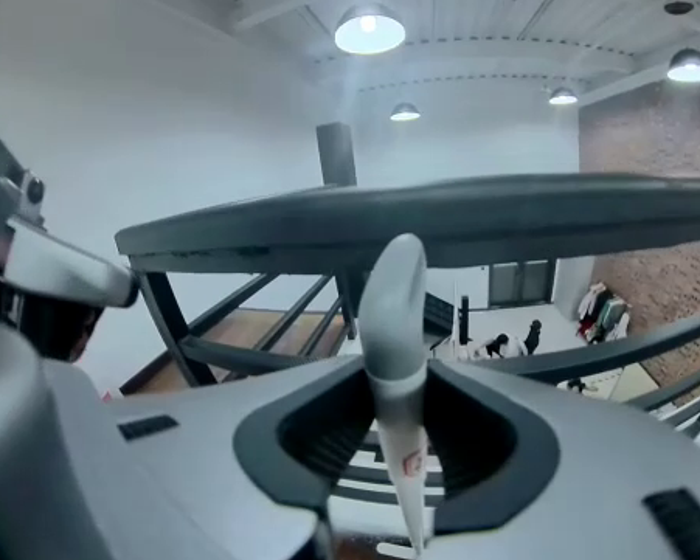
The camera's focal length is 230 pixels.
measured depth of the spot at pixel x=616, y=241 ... 0.12 metres
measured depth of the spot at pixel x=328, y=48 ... 2.54 metres
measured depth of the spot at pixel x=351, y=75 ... 3.44 metres
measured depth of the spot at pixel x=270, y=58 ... 2.16 metres
